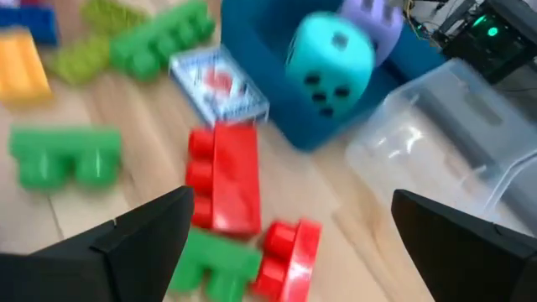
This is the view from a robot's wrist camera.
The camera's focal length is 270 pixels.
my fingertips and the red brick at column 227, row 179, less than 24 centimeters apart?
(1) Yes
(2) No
(1)
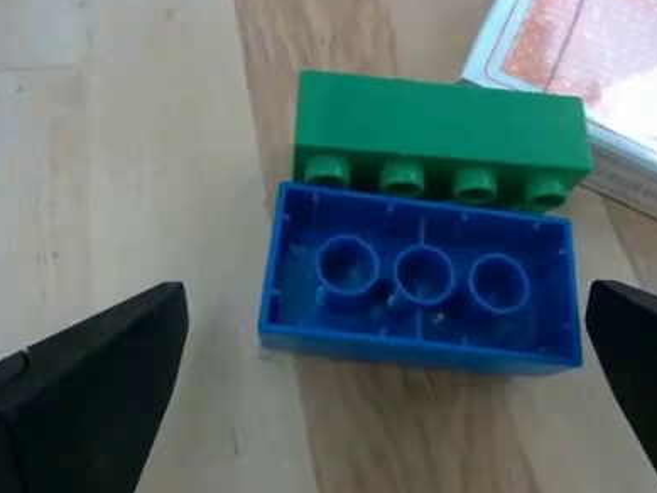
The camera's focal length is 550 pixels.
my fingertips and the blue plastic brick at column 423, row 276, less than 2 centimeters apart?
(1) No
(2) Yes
(2)
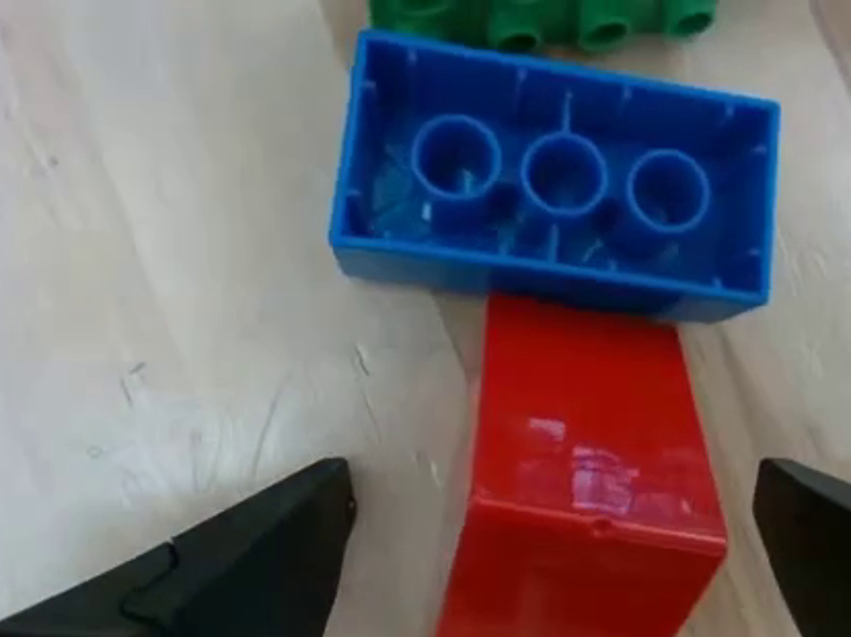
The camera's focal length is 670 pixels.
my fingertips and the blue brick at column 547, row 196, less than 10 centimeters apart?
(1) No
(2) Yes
(2)
